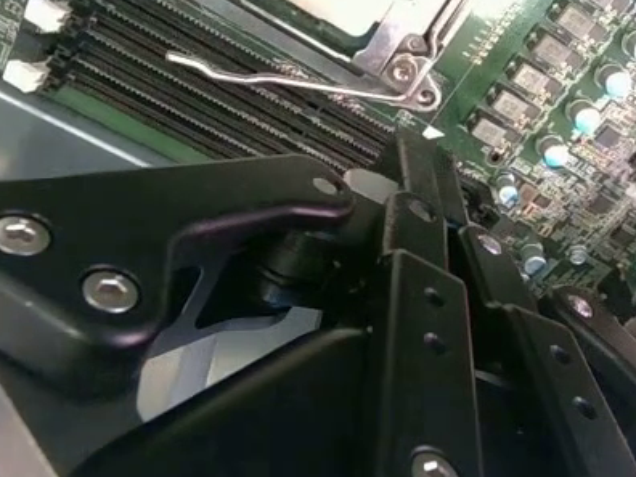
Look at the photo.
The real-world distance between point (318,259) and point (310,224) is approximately 7 mm.
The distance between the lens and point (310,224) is 105 mm.
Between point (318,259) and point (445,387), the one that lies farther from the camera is point (318,259).
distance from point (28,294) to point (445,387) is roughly 47 mm
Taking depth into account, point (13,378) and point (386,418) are 40 mm apart.
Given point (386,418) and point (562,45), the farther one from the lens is point (562,45).
